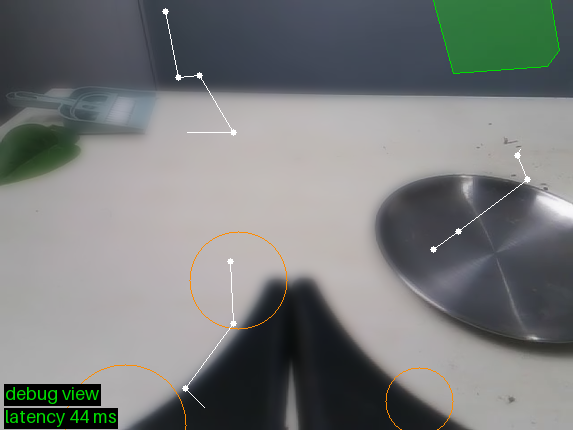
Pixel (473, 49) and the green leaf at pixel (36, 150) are 82 cm apart.
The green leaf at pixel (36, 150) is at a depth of 52 cm.
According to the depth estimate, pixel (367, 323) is 32 cm from the camera.
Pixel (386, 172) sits 49 cm from the camera.
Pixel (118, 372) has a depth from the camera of 29 cm.
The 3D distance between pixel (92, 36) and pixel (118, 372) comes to 91 cm.
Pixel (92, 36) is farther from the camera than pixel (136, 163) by 48 cm.
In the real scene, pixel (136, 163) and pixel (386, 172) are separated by 28 cm, point to point.
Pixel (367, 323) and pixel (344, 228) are 11 cm apart.
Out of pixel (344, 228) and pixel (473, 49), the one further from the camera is pixel (473, 49).
